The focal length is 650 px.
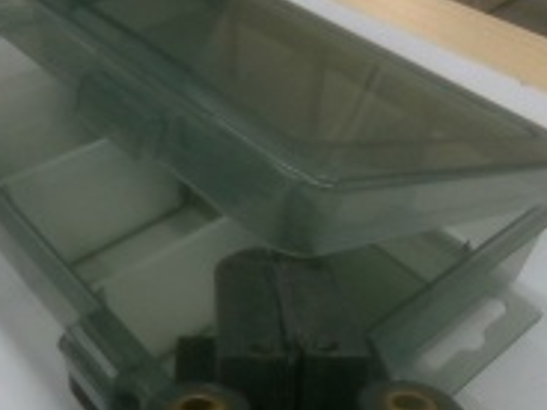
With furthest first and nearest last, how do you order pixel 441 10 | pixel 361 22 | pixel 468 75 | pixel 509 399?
pixel 441 10, pixel 361 22, pixel 468 75, pixel 509 399

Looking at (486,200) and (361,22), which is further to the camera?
(361,22)

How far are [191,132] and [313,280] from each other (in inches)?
1.40

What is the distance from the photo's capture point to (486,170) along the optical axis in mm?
150

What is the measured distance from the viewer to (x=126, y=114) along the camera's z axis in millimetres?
132

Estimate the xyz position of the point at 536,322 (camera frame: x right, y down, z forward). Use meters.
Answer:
(0.080, 0.037, 0.204)

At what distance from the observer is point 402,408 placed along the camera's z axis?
0.242 feet

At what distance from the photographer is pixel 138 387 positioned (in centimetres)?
12.8

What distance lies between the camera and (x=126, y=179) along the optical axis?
0.216 meters

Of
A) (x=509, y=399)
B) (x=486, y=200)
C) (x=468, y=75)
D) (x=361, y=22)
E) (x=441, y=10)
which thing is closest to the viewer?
(x=486, y=200)

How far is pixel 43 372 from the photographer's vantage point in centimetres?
17.5

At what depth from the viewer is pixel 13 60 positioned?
0.252m

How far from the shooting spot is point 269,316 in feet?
0.284

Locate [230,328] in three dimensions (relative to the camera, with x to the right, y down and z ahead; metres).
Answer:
(-0.006, 0.016, 0.083)

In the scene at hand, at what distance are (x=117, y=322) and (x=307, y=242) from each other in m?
0.059

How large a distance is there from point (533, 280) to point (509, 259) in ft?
0.163

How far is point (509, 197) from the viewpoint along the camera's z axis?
163mm

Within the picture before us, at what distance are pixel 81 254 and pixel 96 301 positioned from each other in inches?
2.56

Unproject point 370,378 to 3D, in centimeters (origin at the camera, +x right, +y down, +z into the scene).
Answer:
(1.2, 2.1, 7.9)

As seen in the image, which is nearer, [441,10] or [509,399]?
[509,399]

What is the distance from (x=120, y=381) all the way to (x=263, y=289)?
5.3 centimetres

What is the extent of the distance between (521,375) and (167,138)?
13.1 centimetres

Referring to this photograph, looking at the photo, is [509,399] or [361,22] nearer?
[509,399]
